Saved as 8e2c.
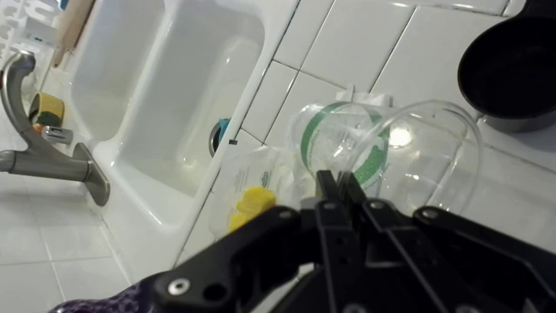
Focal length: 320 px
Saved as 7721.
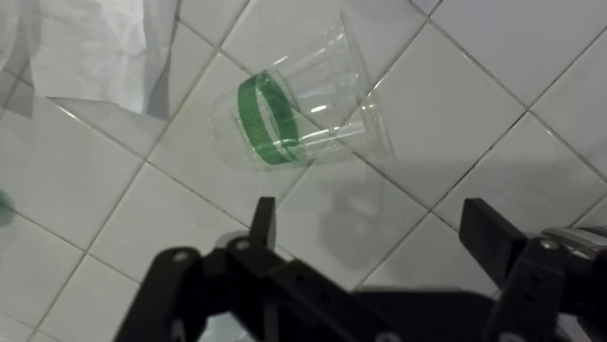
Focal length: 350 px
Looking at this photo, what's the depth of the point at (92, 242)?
12.6 inches

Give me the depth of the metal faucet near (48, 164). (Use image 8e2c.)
29.0 inches

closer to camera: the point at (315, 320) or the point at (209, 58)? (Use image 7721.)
the point at (315, 320)

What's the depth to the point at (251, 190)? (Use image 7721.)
12.0 inches

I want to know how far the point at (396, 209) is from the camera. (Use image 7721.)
12.2 inches

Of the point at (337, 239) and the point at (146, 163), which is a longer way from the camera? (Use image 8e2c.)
the point at (146, 163)

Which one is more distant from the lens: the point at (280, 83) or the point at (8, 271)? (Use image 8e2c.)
the point at (8, 271)

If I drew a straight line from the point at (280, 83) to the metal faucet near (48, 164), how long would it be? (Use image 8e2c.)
24.3 inches

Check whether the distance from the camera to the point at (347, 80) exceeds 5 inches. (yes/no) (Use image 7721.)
yes

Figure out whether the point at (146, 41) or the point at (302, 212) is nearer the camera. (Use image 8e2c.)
the point at (302, 212)

